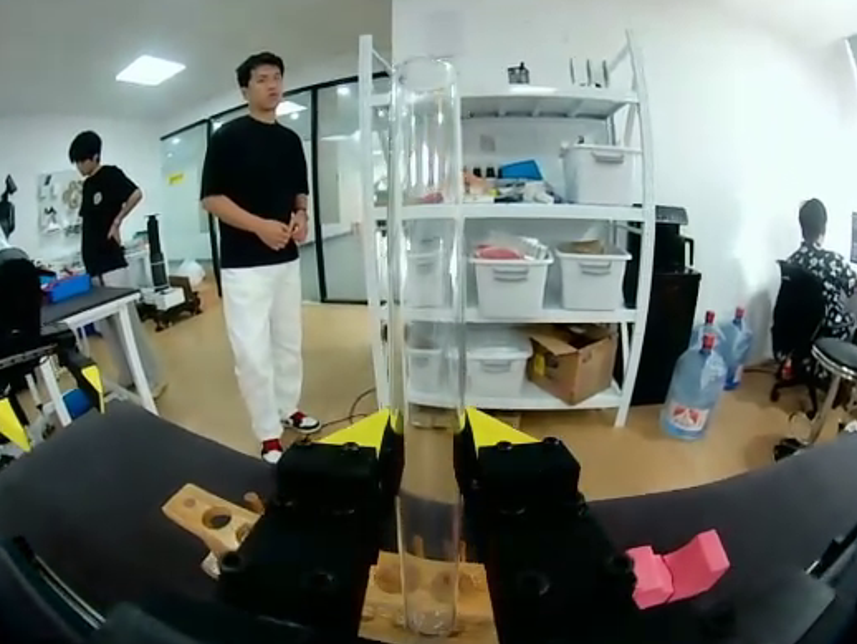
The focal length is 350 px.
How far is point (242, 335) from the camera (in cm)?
120.1
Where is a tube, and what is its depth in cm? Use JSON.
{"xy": [424, 221], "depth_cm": 9.3}
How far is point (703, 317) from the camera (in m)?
1.64
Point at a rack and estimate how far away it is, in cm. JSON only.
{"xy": [612, 106], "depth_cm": 123.7}
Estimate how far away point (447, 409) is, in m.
0.09
